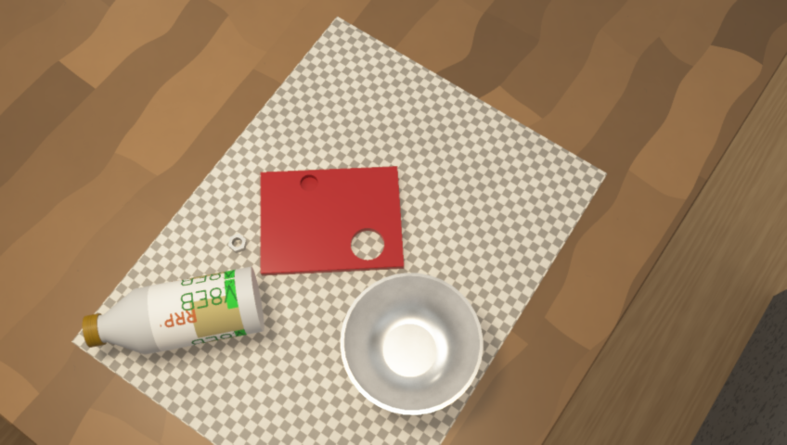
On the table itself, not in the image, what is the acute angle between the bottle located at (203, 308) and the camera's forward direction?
74°

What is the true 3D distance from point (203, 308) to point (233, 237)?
0.101 metres

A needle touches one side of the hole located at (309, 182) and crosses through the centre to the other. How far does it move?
0.019 metres

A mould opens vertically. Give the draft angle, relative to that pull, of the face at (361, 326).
38°

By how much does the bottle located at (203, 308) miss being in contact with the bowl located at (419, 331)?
0.074 metres

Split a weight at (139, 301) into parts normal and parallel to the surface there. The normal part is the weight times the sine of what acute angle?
70°

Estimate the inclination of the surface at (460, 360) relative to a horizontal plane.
50°

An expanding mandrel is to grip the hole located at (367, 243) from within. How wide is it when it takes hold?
0.034 metres

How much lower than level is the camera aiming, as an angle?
70°

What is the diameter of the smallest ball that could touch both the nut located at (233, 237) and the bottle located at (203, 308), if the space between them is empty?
0.032 metres

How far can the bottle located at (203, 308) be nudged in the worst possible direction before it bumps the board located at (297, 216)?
0.009 metres

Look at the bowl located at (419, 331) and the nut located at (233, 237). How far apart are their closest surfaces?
0.134 metres

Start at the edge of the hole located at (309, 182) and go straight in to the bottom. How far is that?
0.008 metres

